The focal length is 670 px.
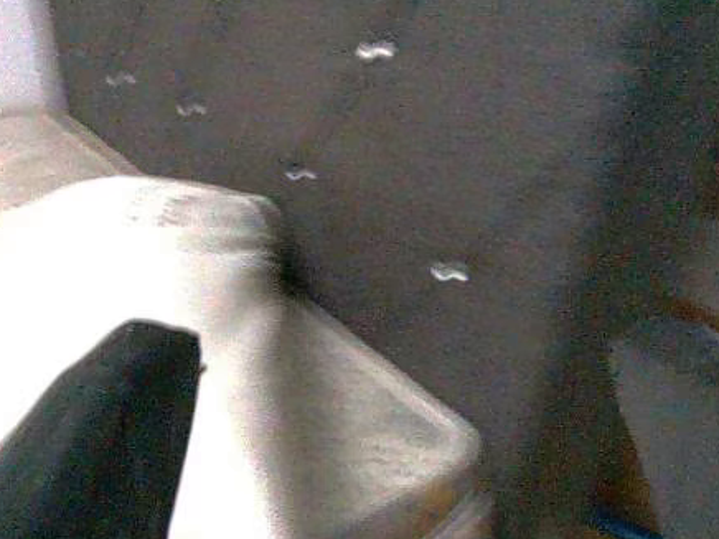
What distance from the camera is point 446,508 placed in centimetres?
63.0

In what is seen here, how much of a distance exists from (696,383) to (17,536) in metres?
0.075

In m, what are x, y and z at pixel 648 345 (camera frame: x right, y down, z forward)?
(0.041, 0.011, 0.094)

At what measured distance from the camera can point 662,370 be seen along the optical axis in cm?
8.9

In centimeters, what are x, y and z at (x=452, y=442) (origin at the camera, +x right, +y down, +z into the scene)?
(9.2, 17.2, 65.3)

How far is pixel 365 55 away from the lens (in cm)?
64.6

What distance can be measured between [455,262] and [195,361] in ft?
1.790

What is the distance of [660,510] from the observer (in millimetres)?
92

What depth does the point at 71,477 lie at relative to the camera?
63 mm

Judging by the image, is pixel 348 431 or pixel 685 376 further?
pixel 348 431

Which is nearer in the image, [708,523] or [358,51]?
[708,523]

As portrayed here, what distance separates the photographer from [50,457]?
64 mm

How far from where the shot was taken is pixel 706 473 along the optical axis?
0.260 feet

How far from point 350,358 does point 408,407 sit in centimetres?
10.0

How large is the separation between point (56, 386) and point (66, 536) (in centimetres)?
2.0

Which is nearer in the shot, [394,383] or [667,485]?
[667,485]

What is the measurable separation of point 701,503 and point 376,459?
1.864 ft

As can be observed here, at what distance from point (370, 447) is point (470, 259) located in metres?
0.204

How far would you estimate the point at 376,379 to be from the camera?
0.733 metres

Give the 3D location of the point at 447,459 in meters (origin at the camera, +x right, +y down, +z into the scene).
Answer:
(0.085, 0.182, 0.633)

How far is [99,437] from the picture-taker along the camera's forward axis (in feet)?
0.223
